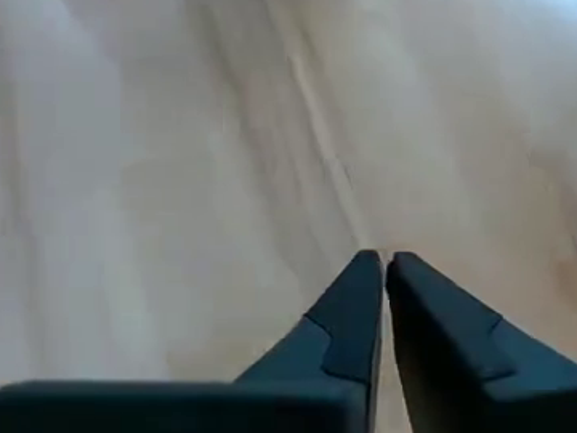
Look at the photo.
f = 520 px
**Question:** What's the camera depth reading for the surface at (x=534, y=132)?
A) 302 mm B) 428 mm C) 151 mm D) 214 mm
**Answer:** D) 214 mm

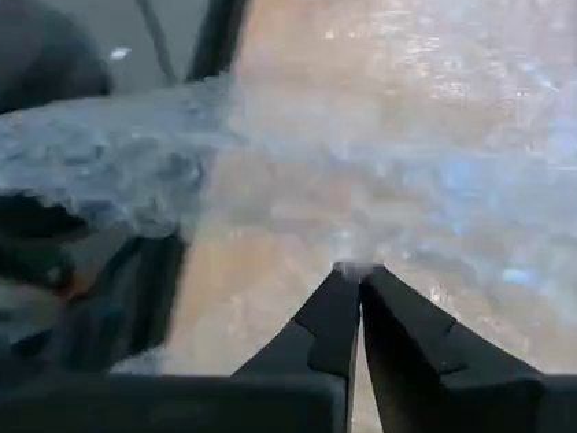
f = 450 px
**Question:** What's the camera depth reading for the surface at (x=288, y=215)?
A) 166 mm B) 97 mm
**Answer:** A) 166 mm

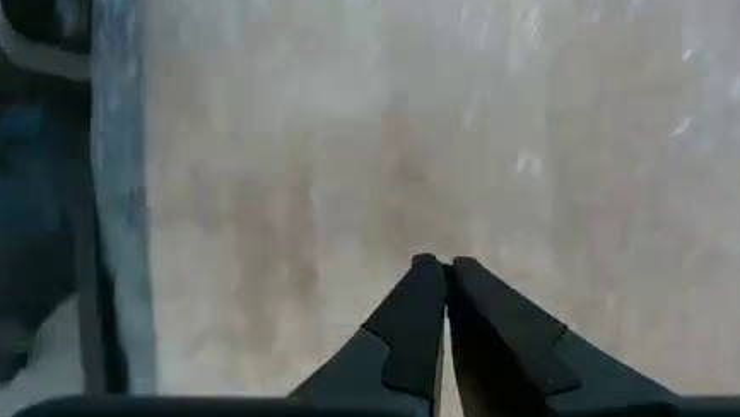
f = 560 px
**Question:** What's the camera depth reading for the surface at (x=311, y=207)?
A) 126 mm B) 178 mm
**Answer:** A) 126 mm

